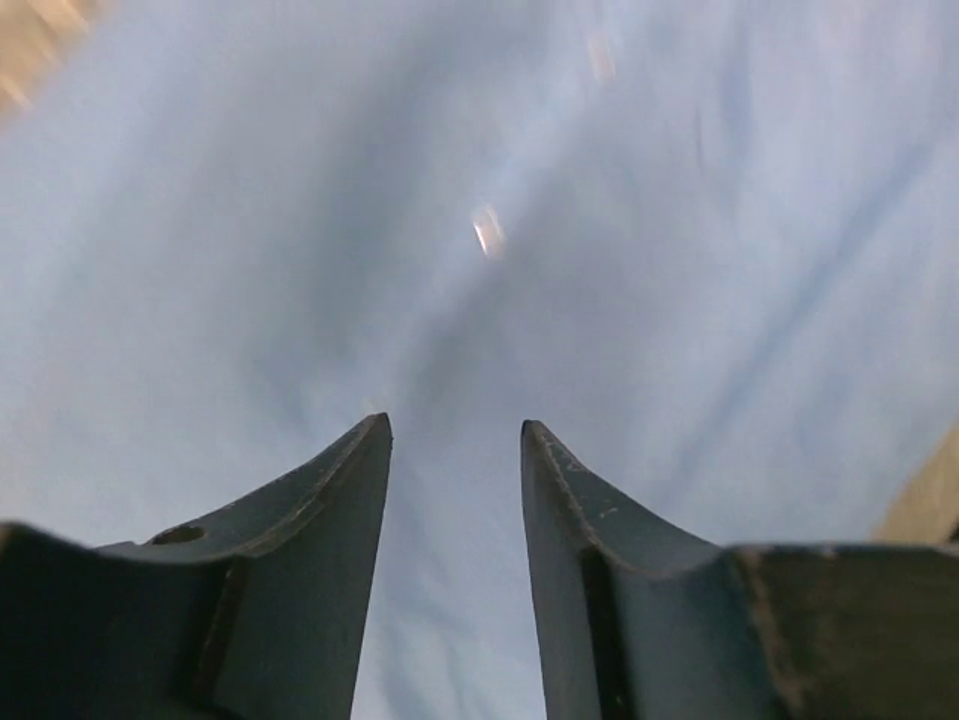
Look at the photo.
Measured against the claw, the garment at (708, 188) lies right.
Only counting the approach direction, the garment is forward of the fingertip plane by 0.135 metres.
